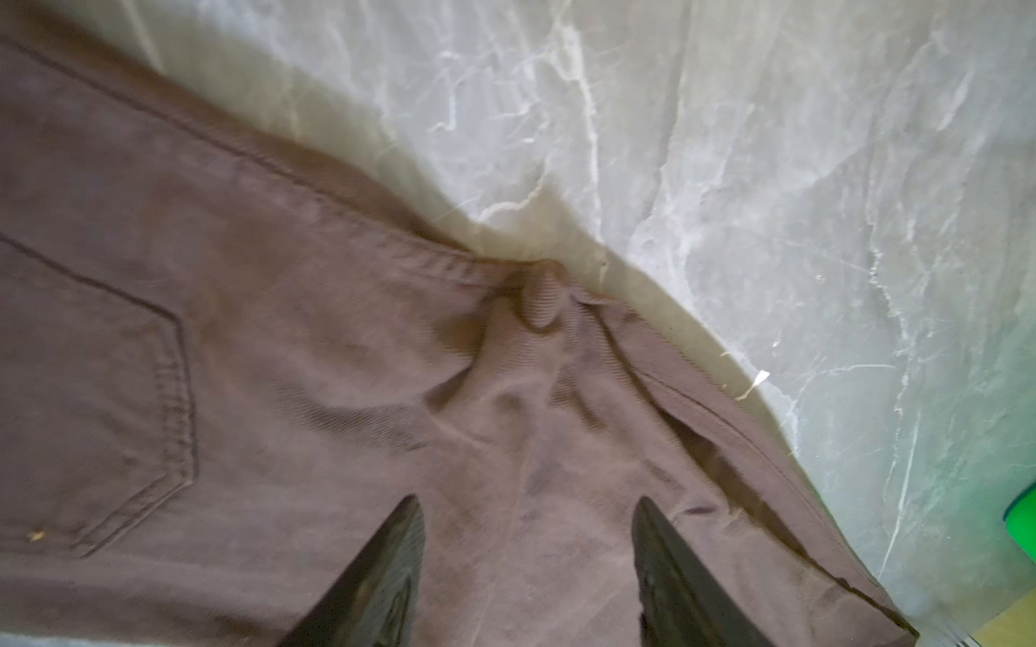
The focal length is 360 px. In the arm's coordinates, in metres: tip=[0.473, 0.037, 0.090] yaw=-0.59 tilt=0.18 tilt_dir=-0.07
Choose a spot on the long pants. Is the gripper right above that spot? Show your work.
Long pants: at (281, 364)
Going straight down, the gripper lands at: (494, 368)
Error right in the picture: about -0.081 m
Error up in the picture: about 0.015 m
Picture right, in the arm's axes = (cos(yaw), sin(yaw)) = (cos(-0.59), sin(-0.59)) = (0.831, -0.556)
Picture up, in the arm's axes = (-sin(yaw), cos(yaw)) = (0.556, 0.831)
Move = error right * picture right + error up * picture up = -0.081 * (0.831, -0.556) + 0.015 * (0.556, 0.831) = (-0.059, 0.058) m
New position = tip + move = (0.473, 0.037) + (-0.059, 0.058) = (0.414, 0.095) m
Distance to move = sqrt((-0.059)^2 + 0.058^2) = 0.083 m
Lined up (within 0.02 m)? 0.083 >= 0.02, so no
